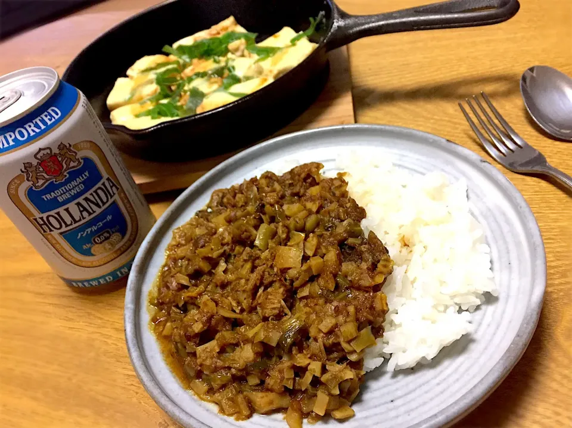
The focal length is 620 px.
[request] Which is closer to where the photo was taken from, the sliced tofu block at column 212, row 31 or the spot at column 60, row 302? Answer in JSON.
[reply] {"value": "spot at column 60, row 302"}
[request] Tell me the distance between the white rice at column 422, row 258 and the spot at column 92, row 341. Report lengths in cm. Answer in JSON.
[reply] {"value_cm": 18.0}
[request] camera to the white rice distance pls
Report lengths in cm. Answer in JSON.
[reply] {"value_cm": 31.1}
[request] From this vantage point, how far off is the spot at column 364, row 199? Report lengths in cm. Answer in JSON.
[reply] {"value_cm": 34.3}
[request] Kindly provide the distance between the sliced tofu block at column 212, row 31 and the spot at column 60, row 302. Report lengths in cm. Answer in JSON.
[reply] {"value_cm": 23.8}
